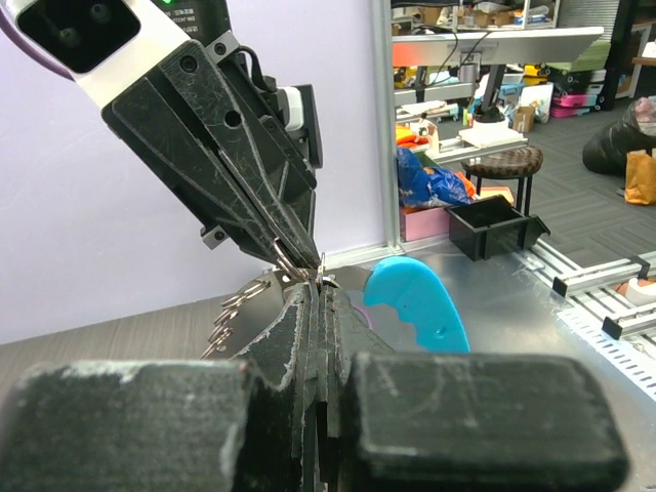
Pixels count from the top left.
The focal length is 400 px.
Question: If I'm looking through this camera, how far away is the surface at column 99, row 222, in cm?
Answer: I'd estimate 74.6cm.

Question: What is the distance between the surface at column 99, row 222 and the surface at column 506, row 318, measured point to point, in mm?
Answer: approx 747mm

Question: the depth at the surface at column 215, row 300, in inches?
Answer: The camera is 32.4in from the surface at column 215, row 300.

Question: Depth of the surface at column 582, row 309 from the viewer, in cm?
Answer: I'd say 66.5cm.

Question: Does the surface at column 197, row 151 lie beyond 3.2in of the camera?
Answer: yes

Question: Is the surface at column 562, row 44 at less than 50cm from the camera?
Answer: no

